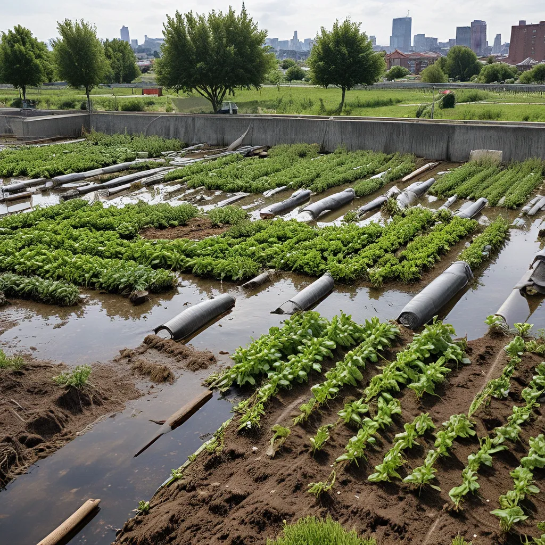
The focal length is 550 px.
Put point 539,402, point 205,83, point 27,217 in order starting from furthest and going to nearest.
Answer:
1. point 205,83
2. point 27,217
3. point 539,402

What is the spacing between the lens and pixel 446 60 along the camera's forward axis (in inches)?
2817

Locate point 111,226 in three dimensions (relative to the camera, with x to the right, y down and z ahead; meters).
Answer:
(-4.11, -1.17, 13.96)

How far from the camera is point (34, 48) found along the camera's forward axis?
120 ft

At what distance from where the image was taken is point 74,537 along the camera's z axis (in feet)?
17.2

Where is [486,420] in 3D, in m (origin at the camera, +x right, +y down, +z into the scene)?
(2.45, 1.70, 6.29)

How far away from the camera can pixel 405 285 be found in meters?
10.7

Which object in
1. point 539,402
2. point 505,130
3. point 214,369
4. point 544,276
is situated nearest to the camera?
point 539,402

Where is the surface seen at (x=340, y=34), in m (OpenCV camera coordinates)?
(3.66, -12.71, 29.28)

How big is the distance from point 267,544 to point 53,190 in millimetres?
17702

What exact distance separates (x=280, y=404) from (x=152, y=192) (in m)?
13.0

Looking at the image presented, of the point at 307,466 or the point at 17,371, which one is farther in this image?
the point at 17,371

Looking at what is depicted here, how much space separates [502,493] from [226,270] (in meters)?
7.11

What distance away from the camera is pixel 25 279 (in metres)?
10.9

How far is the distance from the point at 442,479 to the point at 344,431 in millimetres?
1212

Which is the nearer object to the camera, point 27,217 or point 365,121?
point 27,217

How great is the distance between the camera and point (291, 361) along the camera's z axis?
7398 millimetres

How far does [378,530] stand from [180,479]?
2141mm

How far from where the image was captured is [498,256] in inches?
479

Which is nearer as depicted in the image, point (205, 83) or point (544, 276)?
point (544, 276)

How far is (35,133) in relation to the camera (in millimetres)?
29734

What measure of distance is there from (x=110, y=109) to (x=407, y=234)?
1108 inches

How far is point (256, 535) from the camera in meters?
4.75
